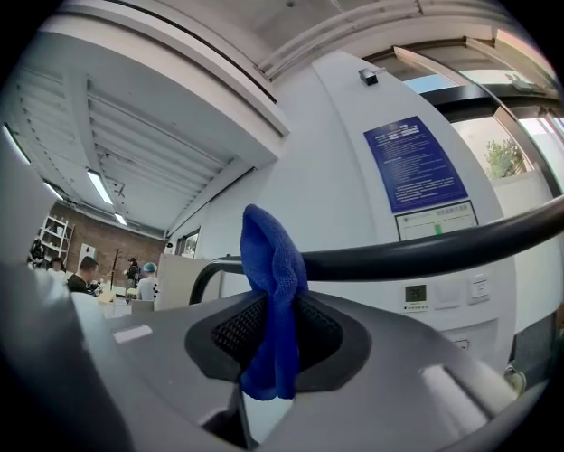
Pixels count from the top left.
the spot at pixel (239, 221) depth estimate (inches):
43.9
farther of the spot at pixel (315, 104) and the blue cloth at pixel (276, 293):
spot at pixel (315, 104)
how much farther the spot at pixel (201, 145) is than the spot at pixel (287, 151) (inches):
8.6
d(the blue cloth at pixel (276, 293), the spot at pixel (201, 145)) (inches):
63.4
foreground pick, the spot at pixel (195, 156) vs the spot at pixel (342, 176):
spot at pixel (342, 176)
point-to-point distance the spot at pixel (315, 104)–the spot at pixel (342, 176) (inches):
33.6
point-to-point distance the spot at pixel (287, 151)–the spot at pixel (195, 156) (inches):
42.9
